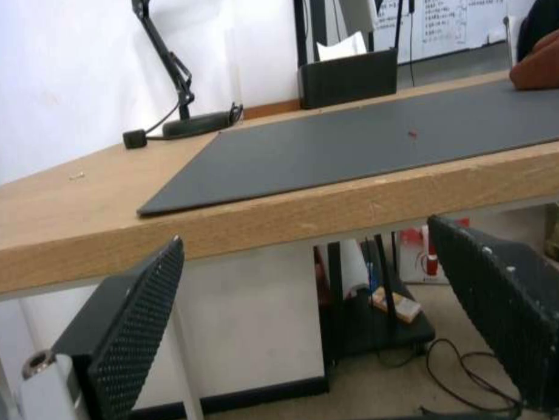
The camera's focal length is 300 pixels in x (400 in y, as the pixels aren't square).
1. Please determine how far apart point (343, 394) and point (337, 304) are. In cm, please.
21.1
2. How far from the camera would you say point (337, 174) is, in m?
0.215
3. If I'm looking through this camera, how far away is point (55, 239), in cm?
20.4
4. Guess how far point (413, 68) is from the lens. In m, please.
1.981
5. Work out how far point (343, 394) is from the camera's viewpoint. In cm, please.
94.7
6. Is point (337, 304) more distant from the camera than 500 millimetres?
Yes
